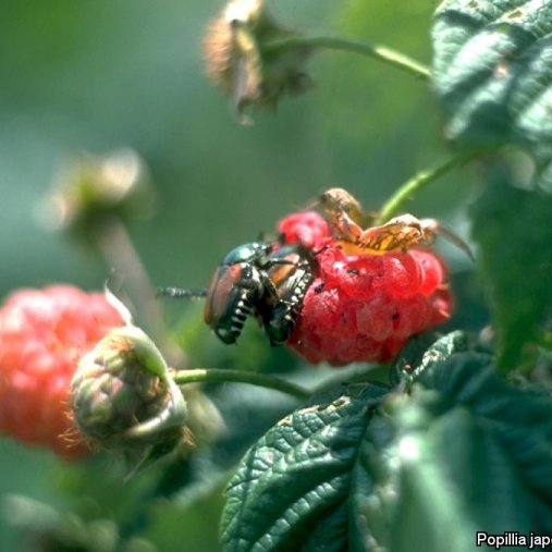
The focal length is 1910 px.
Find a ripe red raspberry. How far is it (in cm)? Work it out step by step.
Location: (364, 298)
Edge pixels: (309, 287), (446, 316)
Size in the image = sqrt((446 - 309)^2 + (316 - 287)^2) = 140 px
True size ≈ 1.5 cm
Depth = focal length * true size / size in the image = 1910 * 1.5 / 140 = 20.5 cm
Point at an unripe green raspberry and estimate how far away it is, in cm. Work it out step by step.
Location: (129, 396)
Edge pixels: (101, 340), (157, 456)
Size in the image = sqrt((157 - 101)^2 + (456 - 340)^2) = 129 px
True size ≈ 1.3 cm
Depth = focal length * true size / size in the image = 1910 * 1.3 / 129 = 19.2 cm
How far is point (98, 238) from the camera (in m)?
0.28
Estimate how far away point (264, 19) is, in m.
0.23
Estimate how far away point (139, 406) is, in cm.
19.8
